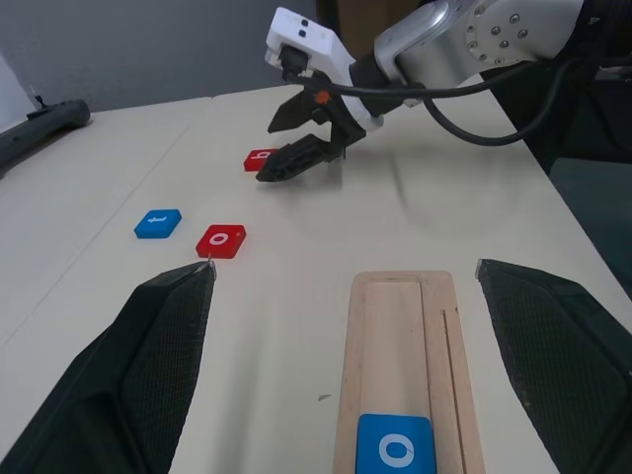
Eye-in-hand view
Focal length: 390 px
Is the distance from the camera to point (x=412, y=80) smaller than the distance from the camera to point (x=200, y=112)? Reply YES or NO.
YES
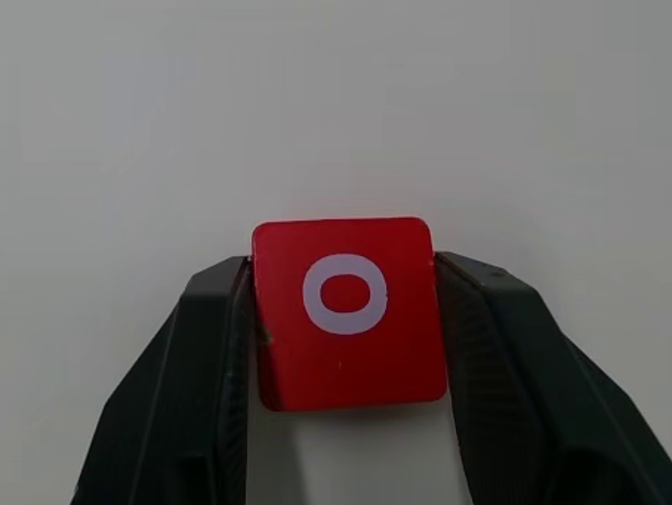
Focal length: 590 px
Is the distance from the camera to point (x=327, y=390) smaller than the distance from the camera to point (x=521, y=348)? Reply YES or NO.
NO
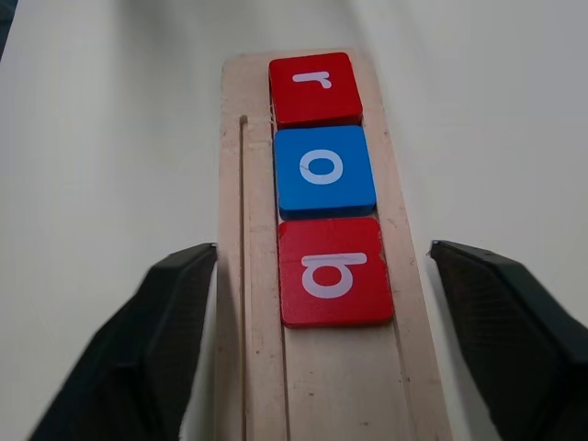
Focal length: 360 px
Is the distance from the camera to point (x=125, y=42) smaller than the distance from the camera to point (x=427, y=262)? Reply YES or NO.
NO
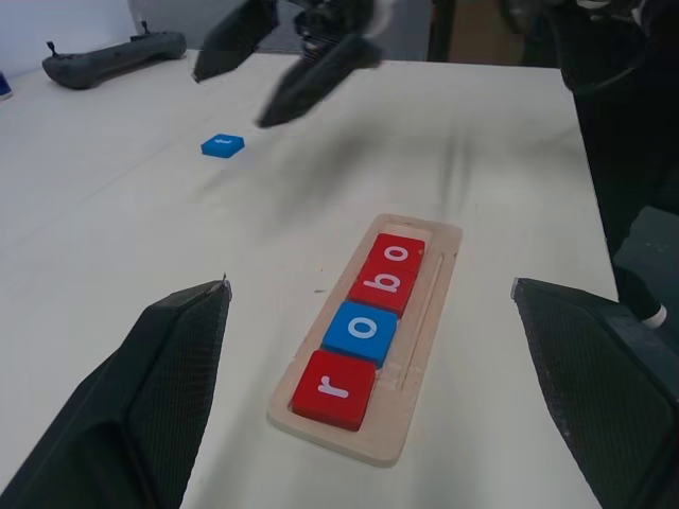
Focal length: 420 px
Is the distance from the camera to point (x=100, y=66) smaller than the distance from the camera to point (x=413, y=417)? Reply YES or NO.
NO
